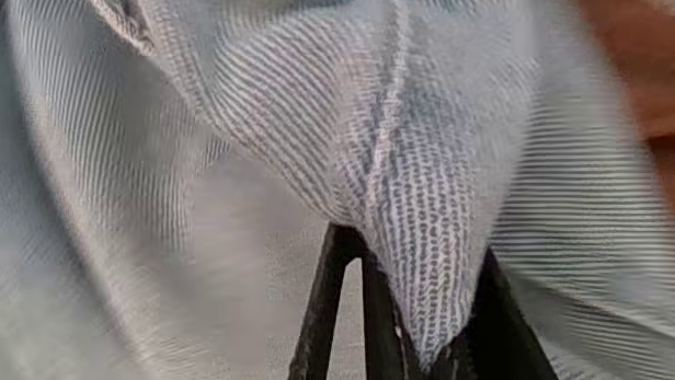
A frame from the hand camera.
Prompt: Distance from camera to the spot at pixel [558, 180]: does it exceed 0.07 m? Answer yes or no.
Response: yes

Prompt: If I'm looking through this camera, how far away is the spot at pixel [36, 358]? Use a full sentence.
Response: The spot at pixel [36, 358] sits 0.160 m from the camera.

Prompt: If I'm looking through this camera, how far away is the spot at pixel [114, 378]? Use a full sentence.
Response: The spot at pixel [114, 378] appears at a camera distance of 0.159 m.

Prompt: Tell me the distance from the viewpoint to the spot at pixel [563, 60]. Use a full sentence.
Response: The spot at pixel [563, 60] lies at roughly 0.136 m from the camera.

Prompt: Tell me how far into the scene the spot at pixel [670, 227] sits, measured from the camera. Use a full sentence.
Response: Seen from the camera, the spot at pixel [670, 227] lies at a depth of 0.144 m.

